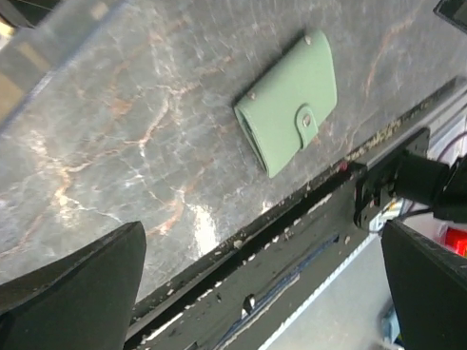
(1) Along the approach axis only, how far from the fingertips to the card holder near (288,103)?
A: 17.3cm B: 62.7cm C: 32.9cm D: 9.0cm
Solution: A
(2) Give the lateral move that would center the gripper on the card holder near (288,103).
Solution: Right 1.9cm.
